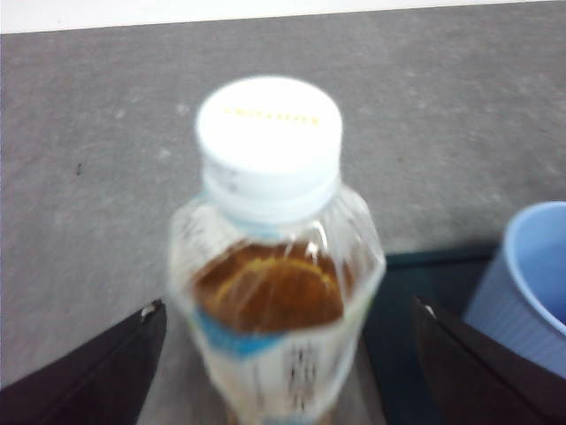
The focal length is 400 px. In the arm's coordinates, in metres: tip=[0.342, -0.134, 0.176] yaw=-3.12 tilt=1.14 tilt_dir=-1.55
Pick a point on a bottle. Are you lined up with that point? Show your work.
Bottle: at (270, 293)
Going straight down, the gripper lands at: (292, 309)
Offset right in the picture ≈ -0.006 m
Offset up in the picture ≈ -0.006 m (measured parallel to the ground, though from here the point appears above the landing spot)
Picture right, in the arm's axes = (cos(yaw), sin(yaw)) = (cos(-3.12), sin(-3.12)) = (-1.000, -0.022)
Picture up, in the arm's axes = (-sin(yaw), cos(yaw)) = (0.022, -1.000)
Move = offset right × picture right + offset up × picture up = -0.006 × (-1.000, -0.022) + (-0.006) × (0.022, -1.000) = (0.006, 0.006) m
New position = tip + move = (0.342, -0.134) + (0.006, 0.006) = (0.348, -0.128) m
Length of the move = √(0.006² + 0.006²) = 0.008 m
Lined up (within 0.02 m)? 0.008 < 0.02, so yes
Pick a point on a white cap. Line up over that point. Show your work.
White cap: at (270, 124)
Going straight down, the gripper lands at: (292, 309)
Offset right in the picture ≈ -0.006 m
Offset up in the picture ≈ 0.015 m
Picture right, in the arm's axes = (cos(yaw), sin(yaw)) = (cos(-3.12), sin(-3.12)) = (-1.000, -0.022)
Picture up, in the arm's axes = (-sin(yaw), cos(yaw)) = (0.022, -1.000)
Move = offset right × picture right + offset up × picture up = -0.006 × (-1.000, -0.022) + 0.015 × (0.022, -1.000) = (0.006, -0.015) m
New position = tip + move = (0.342, -0.134) + (0.006, -0.015) = (0.348, -0.149) m
Length of the move = √(0.006² + (-0.015)²) = 0.016 m
Lined up already (within 0.02 m)? 0.016 < 0.02, so yes
